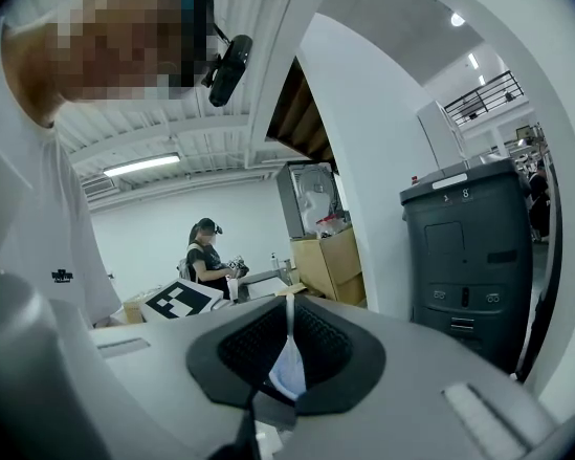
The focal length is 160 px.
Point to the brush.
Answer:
[287, 357]

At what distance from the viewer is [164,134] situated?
1.40m

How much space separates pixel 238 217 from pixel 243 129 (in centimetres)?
180.0

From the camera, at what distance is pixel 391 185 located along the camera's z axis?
826 millimetres

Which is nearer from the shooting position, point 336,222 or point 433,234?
point 433,234

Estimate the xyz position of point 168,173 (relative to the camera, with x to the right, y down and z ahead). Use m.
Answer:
(-2.335, -1.067, 2.584)

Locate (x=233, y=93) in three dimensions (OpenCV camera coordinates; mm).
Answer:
(-614, -1479, 1355)

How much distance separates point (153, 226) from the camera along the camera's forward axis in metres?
2.78

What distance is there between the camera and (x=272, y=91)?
1.23 meters

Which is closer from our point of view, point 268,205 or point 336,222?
point 336,222

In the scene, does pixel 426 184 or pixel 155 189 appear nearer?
pixel 426 184

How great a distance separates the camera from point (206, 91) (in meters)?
1.23

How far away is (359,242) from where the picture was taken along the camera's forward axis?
802 mm

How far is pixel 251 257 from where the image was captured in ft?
10.51

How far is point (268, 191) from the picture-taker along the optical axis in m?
3.41

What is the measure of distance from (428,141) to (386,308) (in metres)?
1.54

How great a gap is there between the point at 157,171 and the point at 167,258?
5.610 ft

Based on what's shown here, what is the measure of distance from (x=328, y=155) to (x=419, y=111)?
1.32 m
